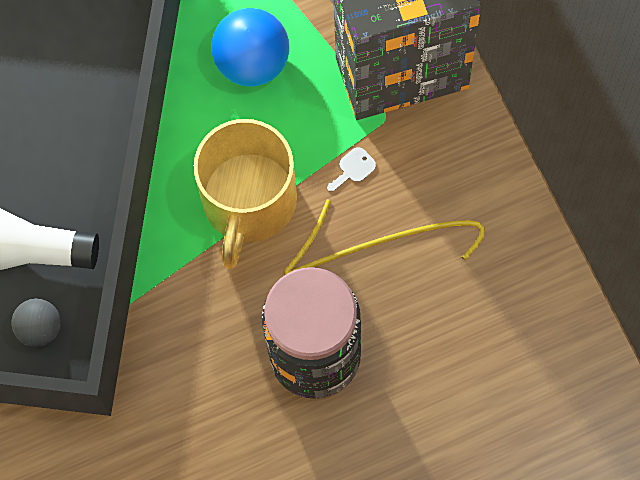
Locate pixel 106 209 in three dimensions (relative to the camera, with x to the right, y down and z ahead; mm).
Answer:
(-182, -26, 1454)

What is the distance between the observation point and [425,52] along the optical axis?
138.1 cm

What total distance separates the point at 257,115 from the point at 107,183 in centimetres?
14.2

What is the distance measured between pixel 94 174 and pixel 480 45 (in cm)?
86.1

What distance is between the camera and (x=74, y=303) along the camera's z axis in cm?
142.8

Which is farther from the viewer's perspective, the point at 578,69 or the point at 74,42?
the point at 578,69

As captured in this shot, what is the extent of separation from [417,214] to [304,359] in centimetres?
21.8

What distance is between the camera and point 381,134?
147.3 centimetres

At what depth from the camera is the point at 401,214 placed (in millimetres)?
1450

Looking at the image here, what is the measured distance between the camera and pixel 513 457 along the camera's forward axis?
138.3 centimetres

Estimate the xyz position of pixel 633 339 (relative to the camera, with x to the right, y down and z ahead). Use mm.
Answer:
(382, 121, 2080)

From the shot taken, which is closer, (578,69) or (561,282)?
(561,282)

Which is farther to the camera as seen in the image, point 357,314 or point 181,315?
point 181,315

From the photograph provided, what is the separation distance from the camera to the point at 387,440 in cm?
139.0

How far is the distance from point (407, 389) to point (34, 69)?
1.418 feet

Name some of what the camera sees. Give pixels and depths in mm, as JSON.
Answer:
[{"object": "key", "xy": [354, 168], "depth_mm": 1461}, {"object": "jar", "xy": [312, 332], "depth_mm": 1278}]

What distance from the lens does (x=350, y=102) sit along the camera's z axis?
4.849 feet

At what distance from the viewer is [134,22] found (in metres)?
1.508
